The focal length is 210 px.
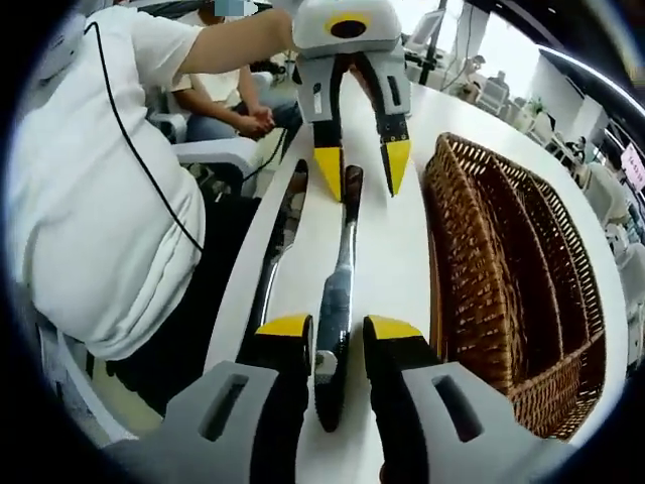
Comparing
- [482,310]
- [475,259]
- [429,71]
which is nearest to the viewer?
[482,310]

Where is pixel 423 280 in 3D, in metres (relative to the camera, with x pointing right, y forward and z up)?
(0.068, 0.149, -0.041)

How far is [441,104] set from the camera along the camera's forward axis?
1.599 feet

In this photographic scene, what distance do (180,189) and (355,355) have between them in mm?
278

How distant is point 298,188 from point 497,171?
0.748ft

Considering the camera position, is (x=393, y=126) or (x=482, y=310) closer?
(x=482, y=310)

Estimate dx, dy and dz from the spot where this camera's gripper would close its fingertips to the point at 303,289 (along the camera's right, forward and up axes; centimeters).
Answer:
(-3.1, 0.7, 1.5)

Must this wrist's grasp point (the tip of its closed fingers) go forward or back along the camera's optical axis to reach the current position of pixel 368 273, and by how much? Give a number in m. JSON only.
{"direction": "forward", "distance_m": 0.020}

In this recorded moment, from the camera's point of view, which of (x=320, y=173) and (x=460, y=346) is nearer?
(x=460, y=346)

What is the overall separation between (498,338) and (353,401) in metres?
0.089

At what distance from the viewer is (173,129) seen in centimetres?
54.1

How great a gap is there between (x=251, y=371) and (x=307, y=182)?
6.64 inches

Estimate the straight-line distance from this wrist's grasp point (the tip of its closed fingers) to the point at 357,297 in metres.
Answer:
0.013

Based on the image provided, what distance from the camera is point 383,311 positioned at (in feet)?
0.434

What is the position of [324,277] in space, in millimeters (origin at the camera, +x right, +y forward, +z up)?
(-7, 142, -34)

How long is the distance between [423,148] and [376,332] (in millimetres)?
270

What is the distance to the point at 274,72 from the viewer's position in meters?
2.162

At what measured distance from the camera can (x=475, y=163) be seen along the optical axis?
22.3 cm

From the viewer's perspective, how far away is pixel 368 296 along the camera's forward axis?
13.8 centimetres

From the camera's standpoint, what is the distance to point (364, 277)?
146 millimetres

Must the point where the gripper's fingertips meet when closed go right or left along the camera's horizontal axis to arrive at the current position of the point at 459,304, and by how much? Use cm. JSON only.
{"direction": "right", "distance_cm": 7.6}

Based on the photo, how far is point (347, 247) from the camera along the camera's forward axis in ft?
0.522

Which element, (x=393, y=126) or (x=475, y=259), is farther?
(x=393, y=126)

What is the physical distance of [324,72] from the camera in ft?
0.459

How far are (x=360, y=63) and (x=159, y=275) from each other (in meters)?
0.284

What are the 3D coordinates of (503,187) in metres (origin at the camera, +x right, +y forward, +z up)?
(0.191, 0.182, 0.045)

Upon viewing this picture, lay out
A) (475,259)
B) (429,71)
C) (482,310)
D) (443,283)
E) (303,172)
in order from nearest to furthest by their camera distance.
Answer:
(482,310)
(475,259)
(443,283)
(303,172)
(429,71)
